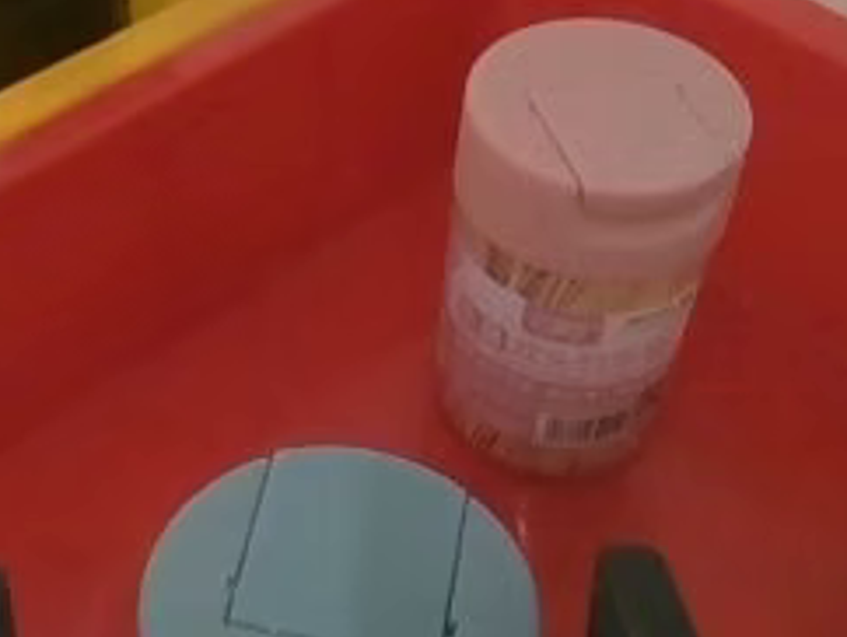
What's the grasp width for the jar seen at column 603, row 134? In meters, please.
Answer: 0.044 meters
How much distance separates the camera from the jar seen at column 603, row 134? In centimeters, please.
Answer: 22.9 centimeters
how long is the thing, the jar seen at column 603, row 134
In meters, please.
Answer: 0.086 meters
